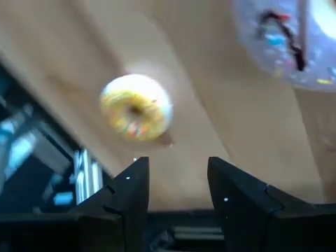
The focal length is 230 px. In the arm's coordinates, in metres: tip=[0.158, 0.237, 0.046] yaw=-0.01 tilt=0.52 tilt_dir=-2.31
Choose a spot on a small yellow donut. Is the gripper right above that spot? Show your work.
Small yellow donut: at (137, 107)
Where the gripper would land: (210, 97)
Offset right in the picture ≈ -0.050 m
Offset up in the picture ≈ -0.014 m
Picture right, in the arm's axes = (cos(yaw), sin(yaw)) = (cos(-0.01), sin(-0.01)) = (1.000, -0.010)
Picture up, in the arm's axes = (-sin(yaw), cos(yaw)) = (0.010, 1.000)
Move = offset right × picture right + offset up × picture up = -0.050 × (1.000, -0.010) + (-0.014) × (0.010, 1.000) = (-0.050, -0.013) m
Goal = tip + move = (0.158, 0.237) + (-0.050, -0.013) = (0.108, 0.224) m
Distance to move = √((-0.050)² + (-0.013)²) = 0.052 m
Lined up (within 0.02 m)? 0.052 ≥ 0.02, so no
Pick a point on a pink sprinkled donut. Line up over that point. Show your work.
Pink sprinkled donut: at (314, 42)
Where the gripper would land: (210, 97)
Offset right in the picture ≈ 0.037 m
Offset up in the picture ≈ 0.053 m
Picture right, in the arm's axes = (cos(yaw), sin(yaw)) = (cos(-0.01), sin(-0.01)) = (1.000, -0.010)
Picture up, in the arm's axes = (-sin(yaw), cos(yaw)) = (0.010, 1.000)
Move = offset right × picture right + offset up × picture up = 0.037 × (1.000, -0.010) + 0.053 × (0.010, 1.000) = (0.038, 0.053) m
Goal = tip + move = (0.158, 0.237) + (0.038, 0.053) = (0.196, 0.290) m
Distance to move = √(0.038² + 0.053²) = 0.065 m
Lined up before moving (within 0.02 m)? 0.065 ≥ 0.02, so no
